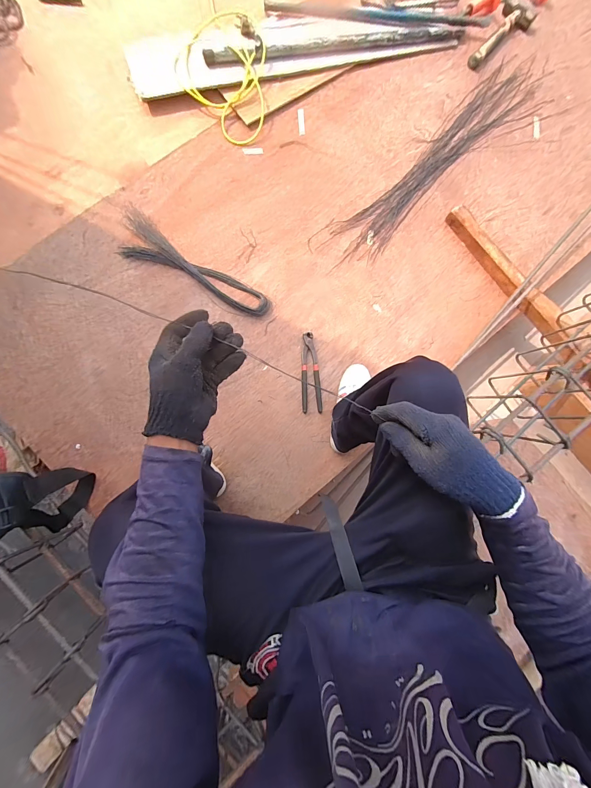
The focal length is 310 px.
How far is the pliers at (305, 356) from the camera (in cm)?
84.5
